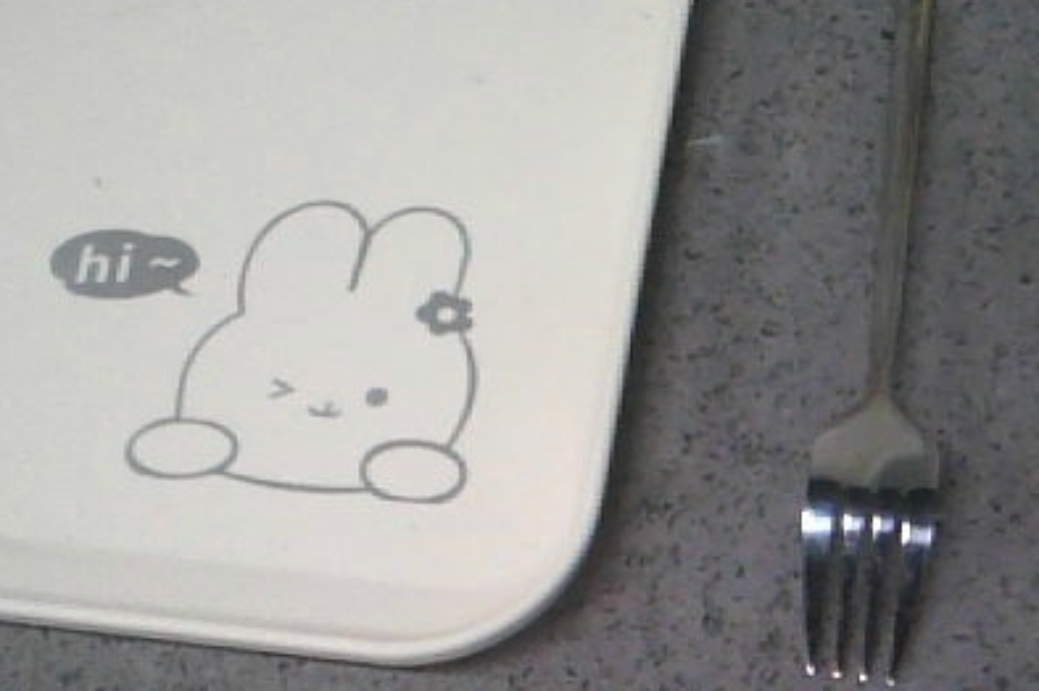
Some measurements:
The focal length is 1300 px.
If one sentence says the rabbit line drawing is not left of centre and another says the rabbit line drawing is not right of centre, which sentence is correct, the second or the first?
The second.
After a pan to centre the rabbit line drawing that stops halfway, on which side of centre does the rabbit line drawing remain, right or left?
Left.
